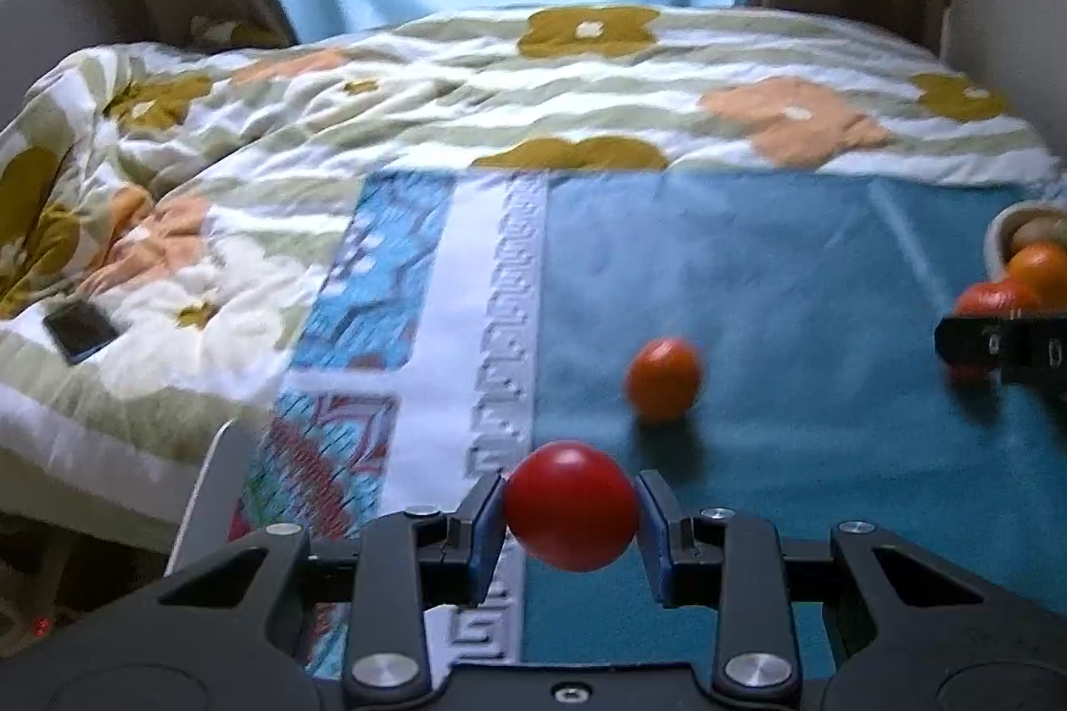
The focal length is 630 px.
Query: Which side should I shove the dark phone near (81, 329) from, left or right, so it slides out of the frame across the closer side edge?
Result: Right.
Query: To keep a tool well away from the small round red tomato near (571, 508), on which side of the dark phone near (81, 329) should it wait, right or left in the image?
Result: Left.
